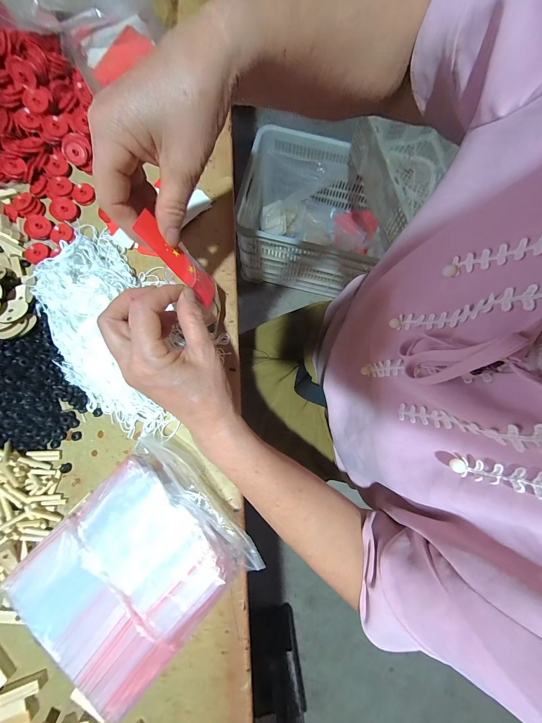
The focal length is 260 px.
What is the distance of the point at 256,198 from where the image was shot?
1104mm

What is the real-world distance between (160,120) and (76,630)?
1.362ft

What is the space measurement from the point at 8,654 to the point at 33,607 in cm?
7.7

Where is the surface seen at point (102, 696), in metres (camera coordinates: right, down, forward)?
(-0.151, 0.298, 0.231)

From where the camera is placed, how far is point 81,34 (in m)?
0.35

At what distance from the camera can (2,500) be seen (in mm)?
273

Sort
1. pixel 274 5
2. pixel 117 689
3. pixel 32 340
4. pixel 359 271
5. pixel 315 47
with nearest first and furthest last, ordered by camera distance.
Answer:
pixel 274 5
pixel 315 47
pixel 117 689
pixel 32 340
pixel 359 271

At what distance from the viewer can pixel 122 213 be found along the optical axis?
190 millimetres

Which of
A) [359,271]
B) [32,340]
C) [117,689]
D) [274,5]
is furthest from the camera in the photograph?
[359,271]

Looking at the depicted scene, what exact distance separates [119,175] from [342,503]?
0.34 metres

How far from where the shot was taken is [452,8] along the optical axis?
198 mm

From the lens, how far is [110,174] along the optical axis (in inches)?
6.69

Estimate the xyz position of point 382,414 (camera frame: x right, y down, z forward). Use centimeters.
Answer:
(11.6, 5.5, 27.2)

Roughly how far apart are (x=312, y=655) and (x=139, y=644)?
1167 millimetres

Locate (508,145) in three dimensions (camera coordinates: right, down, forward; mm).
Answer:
(175, -159, 193)

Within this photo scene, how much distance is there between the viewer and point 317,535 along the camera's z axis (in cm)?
23.9

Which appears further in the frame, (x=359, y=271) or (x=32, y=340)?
(x=359, y=271)

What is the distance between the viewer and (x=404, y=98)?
0.26 metres

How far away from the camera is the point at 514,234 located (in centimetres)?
18.6

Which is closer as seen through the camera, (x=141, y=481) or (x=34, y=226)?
(x=141, y=481)

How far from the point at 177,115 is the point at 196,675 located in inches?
18.83

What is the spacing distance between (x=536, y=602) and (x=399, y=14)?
423mm

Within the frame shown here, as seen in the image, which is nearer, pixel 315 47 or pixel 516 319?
pixel 516 319
